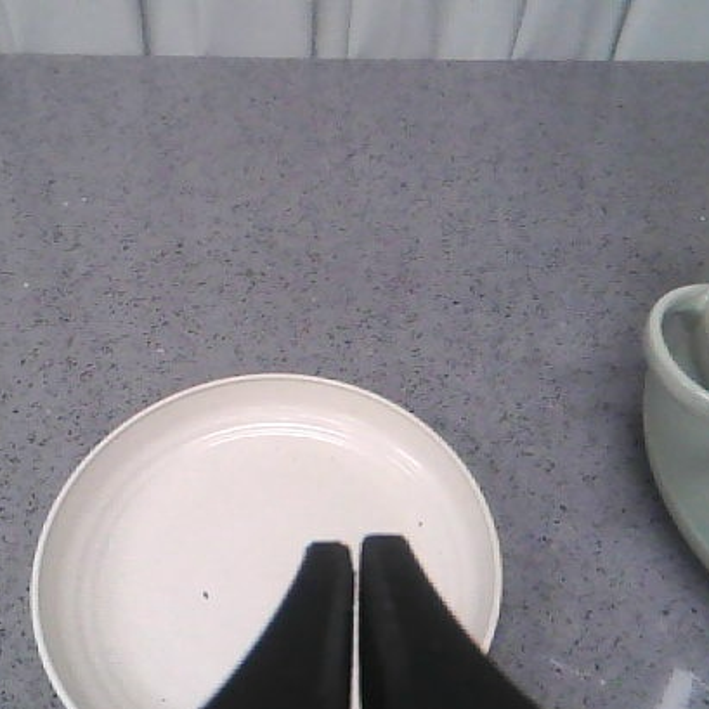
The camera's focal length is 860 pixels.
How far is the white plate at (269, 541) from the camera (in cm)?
37.1
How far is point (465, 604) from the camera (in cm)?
37.3
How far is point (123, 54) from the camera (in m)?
0.677
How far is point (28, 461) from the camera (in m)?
0.428
